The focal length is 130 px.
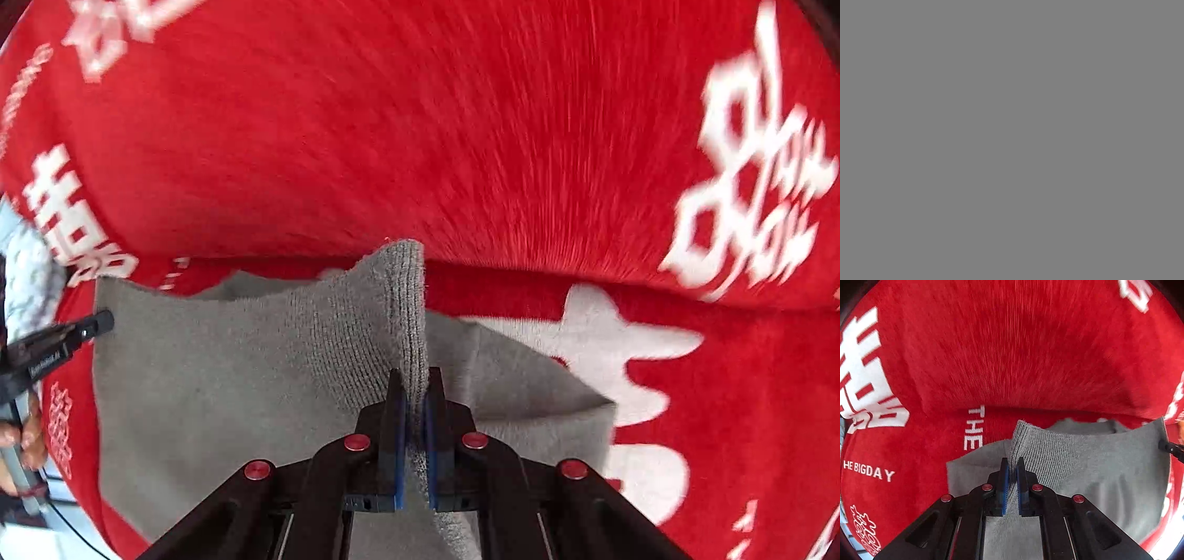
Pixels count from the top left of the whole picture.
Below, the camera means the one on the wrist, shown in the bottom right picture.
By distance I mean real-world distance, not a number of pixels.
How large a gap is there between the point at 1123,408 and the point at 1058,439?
184 mm

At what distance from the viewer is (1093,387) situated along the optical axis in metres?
0.163

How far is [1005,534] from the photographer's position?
0.122 meters

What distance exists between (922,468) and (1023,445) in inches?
7.80

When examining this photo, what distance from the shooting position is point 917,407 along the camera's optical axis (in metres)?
0.236

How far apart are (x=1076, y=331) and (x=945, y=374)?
0.575 ft

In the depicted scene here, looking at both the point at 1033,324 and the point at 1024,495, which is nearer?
the point at 1024,495

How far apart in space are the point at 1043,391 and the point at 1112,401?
5.31 inches

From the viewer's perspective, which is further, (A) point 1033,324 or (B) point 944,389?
(B) point 944,389

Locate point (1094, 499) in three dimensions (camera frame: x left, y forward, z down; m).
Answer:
(-0.117, 0.142, 0.104)

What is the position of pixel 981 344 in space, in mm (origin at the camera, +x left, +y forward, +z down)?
(35, 125, -91)

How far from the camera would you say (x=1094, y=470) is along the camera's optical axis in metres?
0.156

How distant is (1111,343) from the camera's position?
0.355ft

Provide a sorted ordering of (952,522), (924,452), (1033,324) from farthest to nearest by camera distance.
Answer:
(924,452)
(1033,324)
(952,522)

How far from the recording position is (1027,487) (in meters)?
0.078

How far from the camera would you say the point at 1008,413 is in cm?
24.3

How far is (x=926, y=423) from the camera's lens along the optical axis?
0.791 feet
